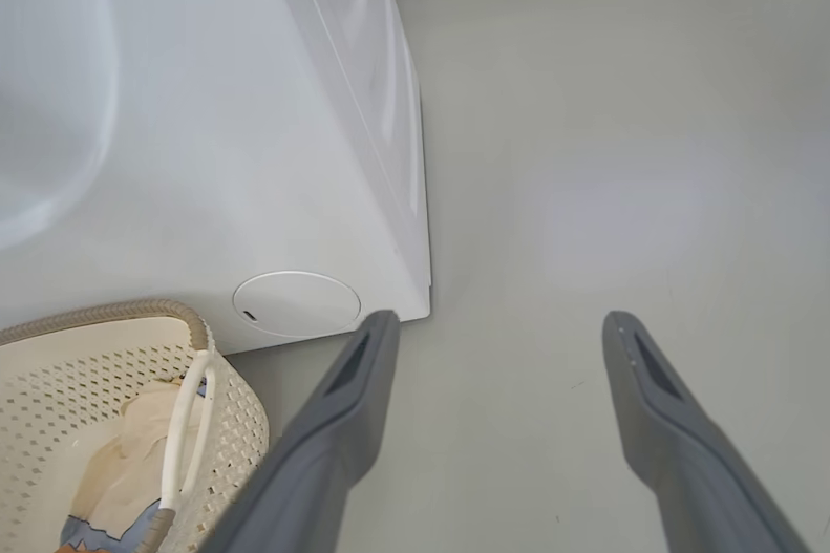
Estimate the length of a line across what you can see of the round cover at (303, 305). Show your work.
Real span ≈ 10.5 cm
Edge pixels: (233, 305), (361, 305)
Span in pixels = 361 − 233 = 128 px
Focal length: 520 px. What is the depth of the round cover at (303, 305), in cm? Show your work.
Depth = focal length × real span / span in pixels = 520 × 10.5 / 128 = 42.7 cm
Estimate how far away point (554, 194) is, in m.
0.586
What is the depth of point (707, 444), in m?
0.071
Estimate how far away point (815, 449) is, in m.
0.380
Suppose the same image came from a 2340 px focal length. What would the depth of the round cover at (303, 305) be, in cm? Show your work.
Depth = focal length × real span / span in pixels = 2340 × 10.5 / 128 = 192.0 cm
